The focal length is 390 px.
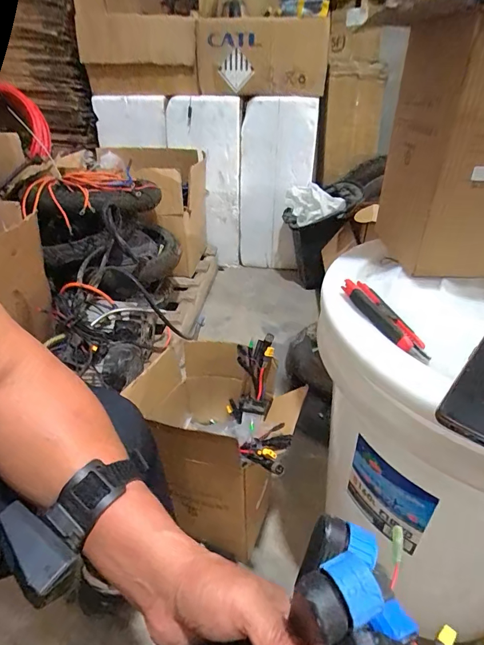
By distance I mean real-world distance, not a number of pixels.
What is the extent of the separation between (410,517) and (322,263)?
1.138 meters

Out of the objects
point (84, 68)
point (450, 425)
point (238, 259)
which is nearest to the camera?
point (450, 425)

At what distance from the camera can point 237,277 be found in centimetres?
171.8

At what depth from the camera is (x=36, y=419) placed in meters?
0.313

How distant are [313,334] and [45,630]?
36.51 inches

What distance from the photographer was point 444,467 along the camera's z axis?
361 mm

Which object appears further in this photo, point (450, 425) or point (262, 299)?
point (262, 299)

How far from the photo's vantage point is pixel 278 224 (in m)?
1.533

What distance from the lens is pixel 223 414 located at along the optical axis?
2.535ft

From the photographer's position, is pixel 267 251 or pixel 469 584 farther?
pixel 267 251

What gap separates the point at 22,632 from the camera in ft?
2.086

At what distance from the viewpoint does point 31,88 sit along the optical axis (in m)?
1.404

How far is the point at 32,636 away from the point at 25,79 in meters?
1.632

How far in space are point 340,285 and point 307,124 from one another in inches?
43.89

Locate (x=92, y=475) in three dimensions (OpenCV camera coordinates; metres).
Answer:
(-0.113, 0.116, 0.296)

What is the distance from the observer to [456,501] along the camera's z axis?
414 millimetres

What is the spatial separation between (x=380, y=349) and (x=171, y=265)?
84.3cm

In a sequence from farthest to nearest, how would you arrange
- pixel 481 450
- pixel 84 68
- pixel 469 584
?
pixel 84 68, pixel 469 584, pixel 481 450

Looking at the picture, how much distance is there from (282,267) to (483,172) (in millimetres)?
1242

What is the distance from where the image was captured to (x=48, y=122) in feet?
4.792

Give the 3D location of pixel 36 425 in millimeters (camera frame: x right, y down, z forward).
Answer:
(-164, 82, 311)

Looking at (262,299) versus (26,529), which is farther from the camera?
(262,299)

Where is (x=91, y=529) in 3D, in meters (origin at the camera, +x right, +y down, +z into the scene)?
(-0.111, 0.152, 0.287)
